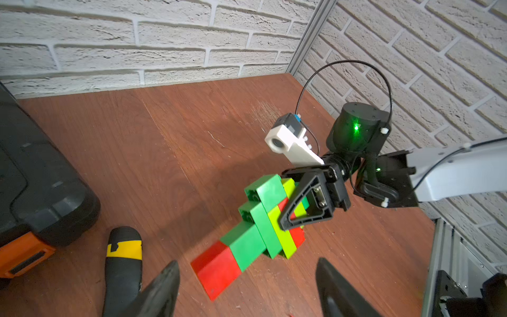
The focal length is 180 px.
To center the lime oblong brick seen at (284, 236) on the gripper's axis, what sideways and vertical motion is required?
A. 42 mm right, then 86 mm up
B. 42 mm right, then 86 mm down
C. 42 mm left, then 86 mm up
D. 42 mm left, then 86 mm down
B.
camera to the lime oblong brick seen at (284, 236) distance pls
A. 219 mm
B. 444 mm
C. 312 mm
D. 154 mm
A.
